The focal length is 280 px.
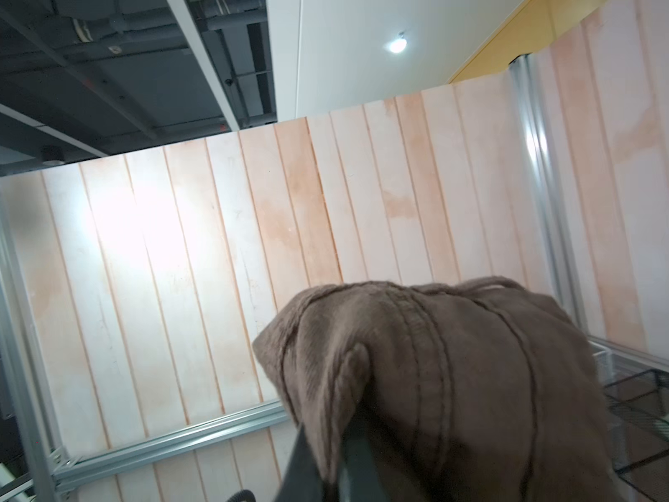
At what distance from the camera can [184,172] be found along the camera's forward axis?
0.504 meters

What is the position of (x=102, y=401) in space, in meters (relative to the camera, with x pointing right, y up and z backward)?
(-0.427, -0.259, -0.506)

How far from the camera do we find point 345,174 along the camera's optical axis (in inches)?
21.74

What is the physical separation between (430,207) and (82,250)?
2.158ft

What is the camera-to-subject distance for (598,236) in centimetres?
52.9

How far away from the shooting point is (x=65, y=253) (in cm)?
48.5

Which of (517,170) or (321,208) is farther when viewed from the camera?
(517,170)

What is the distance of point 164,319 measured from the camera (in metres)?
0.513

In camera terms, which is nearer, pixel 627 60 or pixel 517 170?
pixel 627 60

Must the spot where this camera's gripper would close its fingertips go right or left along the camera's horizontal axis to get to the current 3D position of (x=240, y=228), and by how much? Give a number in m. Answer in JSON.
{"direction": "left", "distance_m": 0.174}

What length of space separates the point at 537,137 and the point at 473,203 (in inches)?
6.71

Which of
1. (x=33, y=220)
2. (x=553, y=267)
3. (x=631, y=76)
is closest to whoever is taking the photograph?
(x=631, y=76)

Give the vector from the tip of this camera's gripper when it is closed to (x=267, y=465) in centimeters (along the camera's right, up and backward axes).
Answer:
(-12.7, -34.0, -45.2)

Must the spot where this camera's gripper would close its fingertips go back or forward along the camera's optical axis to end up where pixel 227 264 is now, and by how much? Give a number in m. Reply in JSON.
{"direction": "forward", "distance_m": 0.426}

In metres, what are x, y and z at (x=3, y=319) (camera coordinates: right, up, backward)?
(-0.556, -0.108, -0.454)

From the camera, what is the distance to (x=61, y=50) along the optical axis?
1.564 meters

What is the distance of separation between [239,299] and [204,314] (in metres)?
0.069

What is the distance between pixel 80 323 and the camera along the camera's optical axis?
49.5cm

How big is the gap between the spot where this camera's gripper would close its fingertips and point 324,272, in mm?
453

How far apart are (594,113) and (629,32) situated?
0.104 metres

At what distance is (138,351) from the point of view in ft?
1.673

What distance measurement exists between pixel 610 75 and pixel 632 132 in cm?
9.3

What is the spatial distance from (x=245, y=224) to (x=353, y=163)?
0.773ft

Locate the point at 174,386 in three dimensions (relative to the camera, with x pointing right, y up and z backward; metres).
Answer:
(-0.299, -0.238, -0.520)

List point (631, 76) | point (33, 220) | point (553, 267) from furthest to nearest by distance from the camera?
point (553, 267) > point (33, 220) > point (631, 76)

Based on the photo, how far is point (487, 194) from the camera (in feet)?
1.946
